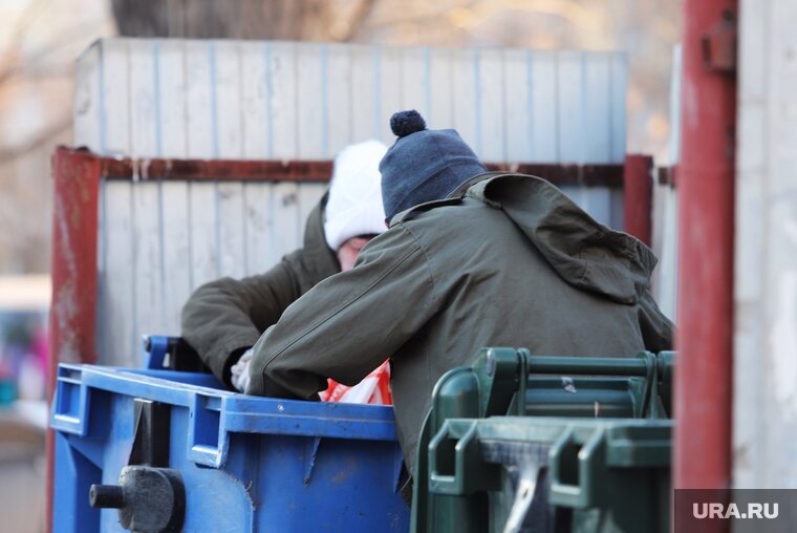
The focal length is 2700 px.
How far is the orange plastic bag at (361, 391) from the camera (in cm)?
744.5
